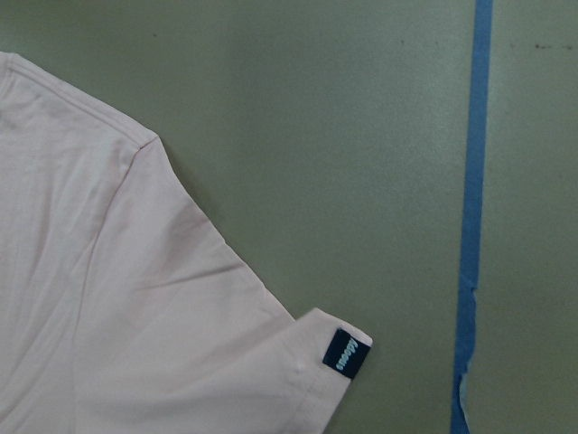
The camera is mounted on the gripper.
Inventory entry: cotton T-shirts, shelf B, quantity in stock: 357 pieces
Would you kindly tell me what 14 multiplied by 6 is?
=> It is 84
i need the depth for the spot at <287, 271>
=> I'd say 24.1 cm.
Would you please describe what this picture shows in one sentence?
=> A pale pink shirt with a small dark label on its sleeve lies on a greenish surface that has a strip of blue tape running along it.
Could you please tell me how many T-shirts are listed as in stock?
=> 357 pieces
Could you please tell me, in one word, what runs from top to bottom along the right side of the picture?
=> Tape
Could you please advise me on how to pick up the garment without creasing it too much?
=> Grip it gently at both shoulders and lift it slowly so the fabric hangs freely.
At what distance from the camera does the spot at <460, 263> appear?
=> I'd say 22.9 cm.
Need the farther of the small dark tag located at <348, 353> and the spot at <90, 87> from the camera.
=> It's the spot at <90, 87>.
Length of the straight line joining the spot at <513, 119> and the small dark tag located at <348, 353>?
=> It comes to 16.4 cm.
